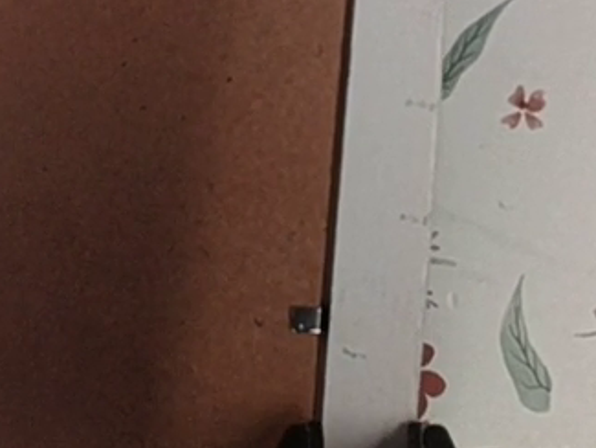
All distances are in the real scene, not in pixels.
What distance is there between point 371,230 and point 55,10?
89mm

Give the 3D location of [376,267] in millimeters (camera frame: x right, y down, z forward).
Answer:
(14, 8, 111)

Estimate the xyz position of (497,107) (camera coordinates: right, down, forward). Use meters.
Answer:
(0.046, -0.027, 0.138)

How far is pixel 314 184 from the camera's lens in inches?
4.70

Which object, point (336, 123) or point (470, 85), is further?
point (470, 85)

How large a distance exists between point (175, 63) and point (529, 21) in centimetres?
8.3

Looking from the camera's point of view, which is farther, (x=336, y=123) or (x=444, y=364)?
(x=444, y=364)

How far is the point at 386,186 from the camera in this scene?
0.111 m

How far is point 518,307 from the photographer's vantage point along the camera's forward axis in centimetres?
13.6

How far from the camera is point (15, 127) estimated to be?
134mm

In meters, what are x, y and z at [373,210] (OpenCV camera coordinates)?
(0.013, -0.002, 0.111)

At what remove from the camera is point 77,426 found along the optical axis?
129 mm

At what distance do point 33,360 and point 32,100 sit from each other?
0.192ft

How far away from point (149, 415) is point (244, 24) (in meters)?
0.083

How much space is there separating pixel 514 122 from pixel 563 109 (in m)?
0.013

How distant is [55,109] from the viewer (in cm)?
13.2

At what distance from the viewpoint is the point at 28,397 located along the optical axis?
5.17 inches

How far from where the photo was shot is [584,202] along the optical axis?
13.4 centimetres

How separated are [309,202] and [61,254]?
0.056 m

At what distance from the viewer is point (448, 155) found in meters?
0.139
